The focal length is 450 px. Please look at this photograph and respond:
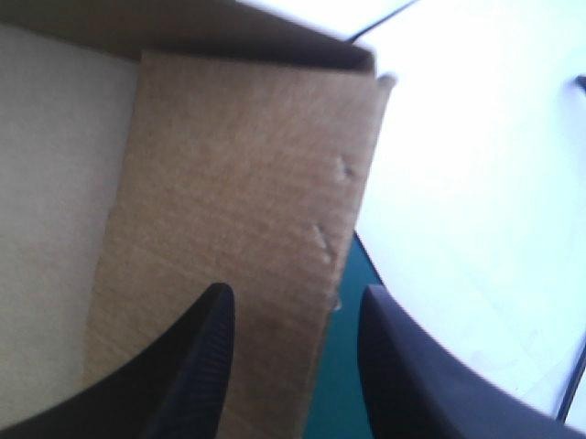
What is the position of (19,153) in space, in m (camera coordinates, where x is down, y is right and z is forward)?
(-0.020, -0.120, 0.202)

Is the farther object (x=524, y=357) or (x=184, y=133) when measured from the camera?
(x=524, y=357)

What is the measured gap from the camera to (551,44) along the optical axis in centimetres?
31.1

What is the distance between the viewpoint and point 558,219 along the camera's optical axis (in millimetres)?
334

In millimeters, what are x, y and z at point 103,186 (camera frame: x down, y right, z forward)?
(-6, -88, 213)

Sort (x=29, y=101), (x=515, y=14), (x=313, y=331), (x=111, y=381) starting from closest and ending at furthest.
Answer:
(x=111, y=381) → (x=313, y=331) → (x=29, y=101) → (x=515, y=14)

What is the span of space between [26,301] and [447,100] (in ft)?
0.874

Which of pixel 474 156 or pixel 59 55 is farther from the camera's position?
pixel 474 156

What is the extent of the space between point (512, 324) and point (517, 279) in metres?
0.034

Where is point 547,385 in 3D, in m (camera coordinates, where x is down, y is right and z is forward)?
(0.144, 0.196, 0.350)

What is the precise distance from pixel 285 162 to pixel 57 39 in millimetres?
140

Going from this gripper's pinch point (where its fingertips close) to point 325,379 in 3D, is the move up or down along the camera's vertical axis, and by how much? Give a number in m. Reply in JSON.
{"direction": "down", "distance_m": 0.064}

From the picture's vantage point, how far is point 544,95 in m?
0.316

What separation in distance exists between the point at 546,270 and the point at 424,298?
0.327ft

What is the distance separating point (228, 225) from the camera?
14.1 centimetres

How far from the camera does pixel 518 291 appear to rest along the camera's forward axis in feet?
1.098

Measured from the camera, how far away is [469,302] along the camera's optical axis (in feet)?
1.069

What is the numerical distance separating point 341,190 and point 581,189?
0.296m

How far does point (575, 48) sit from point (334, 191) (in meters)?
0.290

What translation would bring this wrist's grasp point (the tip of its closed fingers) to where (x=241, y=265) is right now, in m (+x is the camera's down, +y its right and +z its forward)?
(-0.012, -0.017, 0.015)

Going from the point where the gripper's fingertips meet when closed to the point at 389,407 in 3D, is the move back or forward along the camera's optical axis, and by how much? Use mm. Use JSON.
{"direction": "back", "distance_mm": 31}

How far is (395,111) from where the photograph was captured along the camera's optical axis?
0.292m

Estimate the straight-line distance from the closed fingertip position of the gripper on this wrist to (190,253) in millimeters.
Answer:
47

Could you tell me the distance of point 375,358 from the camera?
0.101 m

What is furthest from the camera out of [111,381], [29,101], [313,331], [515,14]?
[515,14]

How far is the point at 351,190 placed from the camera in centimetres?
11.5
